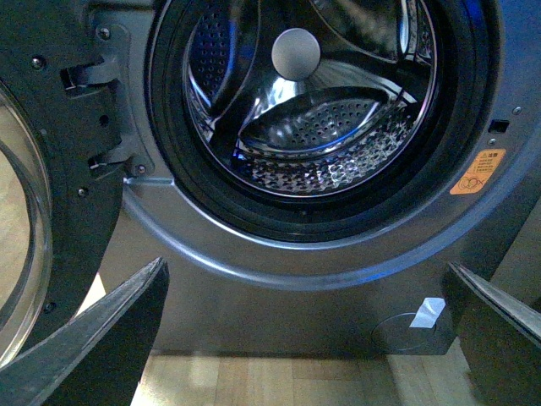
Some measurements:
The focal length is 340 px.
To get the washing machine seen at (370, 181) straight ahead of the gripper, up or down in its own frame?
Down
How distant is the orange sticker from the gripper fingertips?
39.2 cm
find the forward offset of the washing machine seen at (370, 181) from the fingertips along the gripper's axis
37.9 cm
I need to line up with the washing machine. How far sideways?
Right: 14.1 cm
